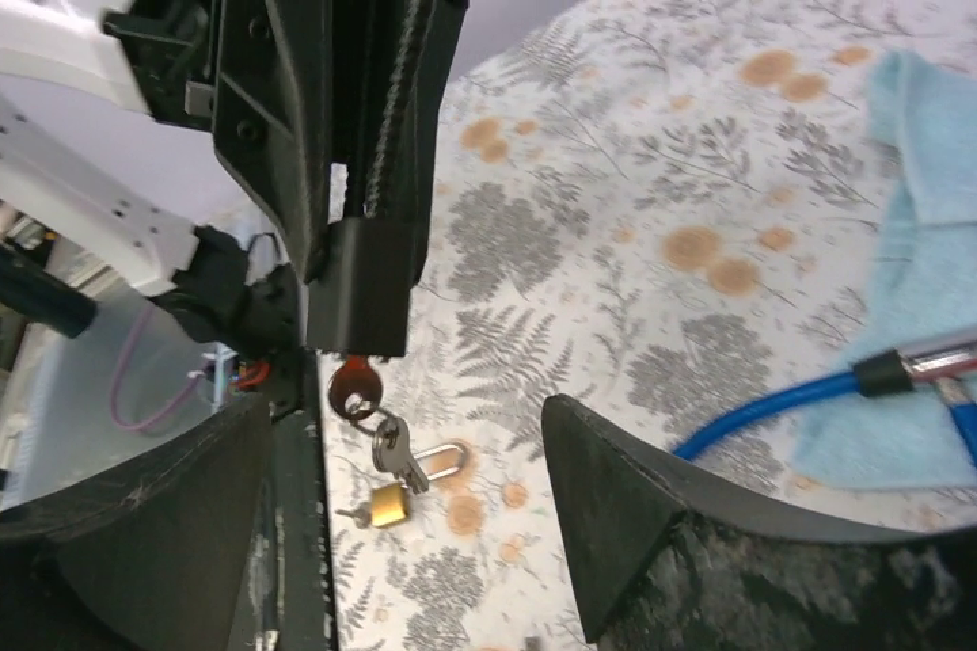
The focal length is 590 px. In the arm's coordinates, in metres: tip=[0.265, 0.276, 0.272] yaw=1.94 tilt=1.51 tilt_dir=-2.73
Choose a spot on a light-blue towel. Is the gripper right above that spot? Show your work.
Light-blue towel: pixel (877, 444)
Going straight down, the gripper lands at: (406, 404)
Offset right in the image ≈ 0.135 m
Offset up in the image ≈ 0.056 m, after correcting for the viewing angle (in raw pixels, the point is below the landing spot)
Image right, in the arm's axes = (cos(yaw), sin(yaw)) = (cos(1.94), sin(1.94)) = (-0.361, 0.933)
Image up, in the arm's axes = (-sin(yaw), cos(yaw)) = (-0.933, -0.361)
Move = offset right * image right + offset up * image up = 0.135 * (-0.361, 0.933) + 0.056 * (-0.933, -0.361) = (-0.101, 0.106) m
Target = tip + move = (0.265, 0.276) + (-0.101, 0.106) = (0.164, 0.382) m
Distance to move = sqrt((-0.101)^2 + 0.106^2) = 0.146 m
Lined up (within 0.02 m)? 0.146 >= 0.02, so no
